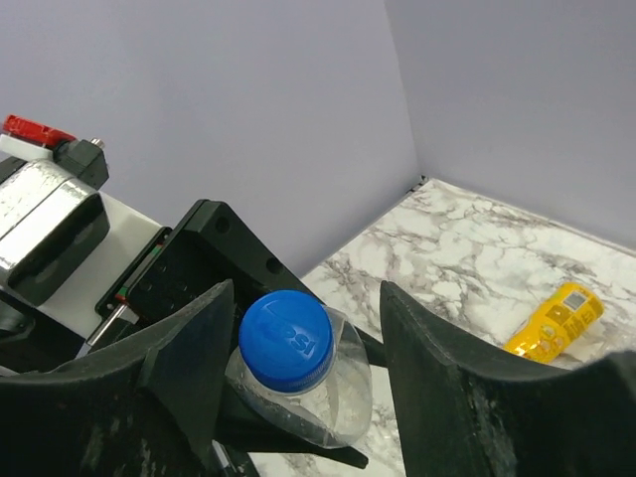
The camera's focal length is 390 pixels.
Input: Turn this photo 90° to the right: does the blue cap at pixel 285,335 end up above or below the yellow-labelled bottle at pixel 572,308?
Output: above
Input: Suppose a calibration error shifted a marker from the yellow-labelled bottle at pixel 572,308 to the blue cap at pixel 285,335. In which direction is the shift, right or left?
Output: left
